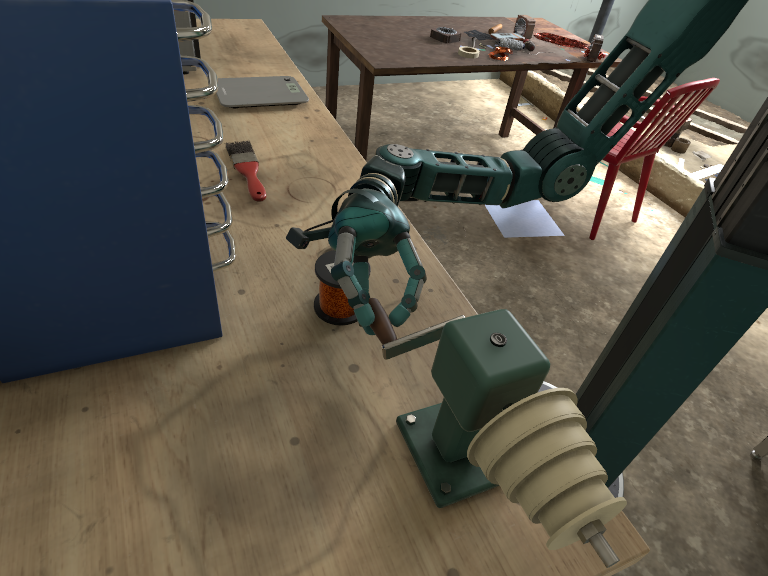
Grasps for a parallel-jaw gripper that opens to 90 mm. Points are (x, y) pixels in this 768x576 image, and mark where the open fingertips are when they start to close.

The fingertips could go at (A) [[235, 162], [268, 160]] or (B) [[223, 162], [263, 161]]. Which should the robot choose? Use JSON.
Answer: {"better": "B", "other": "finger_hits_object"}

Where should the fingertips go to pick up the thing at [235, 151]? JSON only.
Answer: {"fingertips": [[231, 173], [264, 170]]}

